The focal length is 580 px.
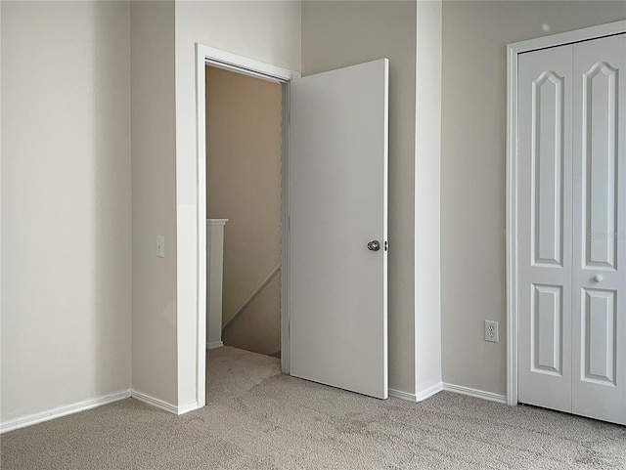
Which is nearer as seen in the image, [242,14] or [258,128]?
[242,14]

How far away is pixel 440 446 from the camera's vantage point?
8.67 ft

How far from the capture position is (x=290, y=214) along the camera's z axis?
12.3 feet

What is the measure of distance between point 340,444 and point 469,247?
1.40 metres

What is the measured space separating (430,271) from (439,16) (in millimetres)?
1528

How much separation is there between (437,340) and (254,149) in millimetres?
2615

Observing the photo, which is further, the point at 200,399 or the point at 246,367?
the point at 246,367

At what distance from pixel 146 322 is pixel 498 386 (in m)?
2.03

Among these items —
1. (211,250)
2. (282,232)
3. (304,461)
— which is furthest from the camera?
(211,250)

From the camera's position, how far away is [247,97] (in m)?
5.32

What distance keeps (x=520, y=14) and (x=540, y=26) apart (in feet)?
0.46

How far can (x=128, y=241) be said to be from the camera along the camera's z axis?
3371 millimetres

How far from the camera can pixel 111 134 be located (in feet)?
10.8

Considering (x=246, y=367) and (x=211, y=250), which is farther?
(x=211, y=250)

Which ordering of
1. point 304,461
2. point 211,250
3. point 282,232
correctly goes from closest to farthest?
point 304,461, point 282,232, point 211,250

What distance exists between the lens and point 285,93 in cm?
379

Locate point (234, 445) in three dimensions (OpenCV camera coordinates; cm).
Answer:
(-36, 96, 265)

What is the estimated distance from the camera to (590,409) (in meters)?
2.97

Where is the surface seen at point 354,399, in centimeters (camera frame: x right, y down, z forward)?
(24, 94, 331)

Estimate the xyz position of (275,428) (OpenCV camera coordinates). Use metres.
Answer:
(-0.19, 0.96, 2.86)

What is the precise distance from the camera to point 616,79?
2863 millimetres

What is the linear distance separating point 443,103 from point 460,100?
0.10 meters

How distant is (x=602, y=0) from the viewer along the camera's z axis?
2.90 metres
